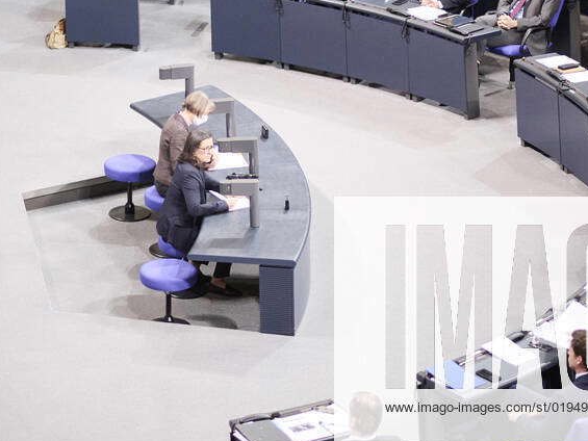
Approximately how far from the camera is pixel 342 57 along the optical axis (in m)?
13.0

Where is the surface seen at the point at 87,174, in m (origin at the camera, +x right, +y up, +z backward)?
(-1.70, 0.38, -10.90)

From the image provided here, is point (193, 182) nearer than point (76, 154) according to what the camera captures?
Yes

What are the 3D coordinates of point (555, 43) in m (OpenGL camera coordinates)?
(2.54, 1.73, -13.03)

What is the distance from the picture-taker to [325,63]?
1317cm

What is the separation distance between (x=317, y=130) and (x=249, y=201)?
2985 mm

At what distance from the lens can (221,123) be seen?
10.7 m

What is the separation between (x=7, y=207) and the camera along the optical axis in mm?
10104

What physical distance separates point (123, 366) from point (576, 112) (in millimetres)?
4584

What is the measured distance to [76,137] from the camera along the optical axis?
1152 cm

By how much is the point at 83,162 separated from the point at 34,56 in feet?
8.78

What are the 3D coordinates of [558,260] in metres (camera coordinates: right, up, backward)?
(1.94, -0.29, -9.88)

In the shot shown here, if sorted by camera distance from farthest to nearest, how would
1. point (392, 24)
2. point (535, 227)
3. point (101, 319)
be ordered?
point (392, 24)
point (535, 227)
point (101, 319)

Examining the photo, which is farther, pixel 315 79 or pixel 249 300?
pixel 315 79

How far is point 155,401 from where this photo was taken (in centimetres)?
791

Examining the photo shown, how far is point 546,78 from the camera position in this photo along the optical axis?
442 inches

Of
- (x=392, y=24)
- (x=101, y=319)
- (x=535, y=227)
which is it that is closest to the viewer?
(x=101, y=319)

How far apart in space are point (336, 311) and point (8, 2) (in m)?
7.25

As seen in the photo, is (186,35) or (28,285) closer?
(28,285)

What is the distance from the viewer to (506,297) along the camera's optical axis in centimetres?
935

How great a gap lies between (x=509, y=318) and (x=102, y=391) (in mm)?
2868

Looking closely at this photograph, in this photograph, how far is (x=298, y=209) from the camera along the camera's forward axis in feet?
30.4

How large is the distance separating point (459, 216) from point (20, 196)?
3428mm
